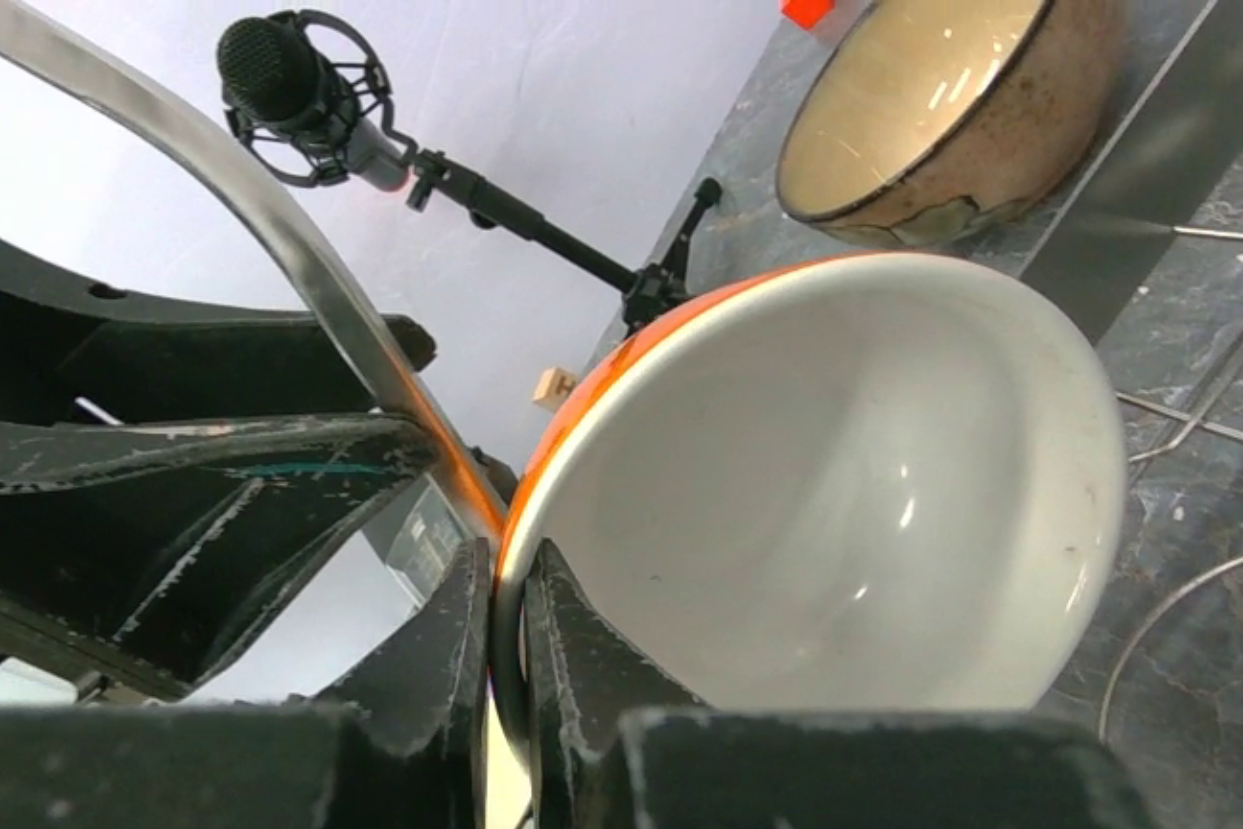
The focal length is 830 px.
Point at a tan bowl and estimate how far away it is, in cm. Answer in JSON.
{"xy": [983, 148], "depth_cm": 26.1}
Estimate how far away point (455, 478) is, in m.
0.185
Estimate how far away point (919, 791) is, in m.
0.032
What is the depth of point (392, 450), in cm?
17.5
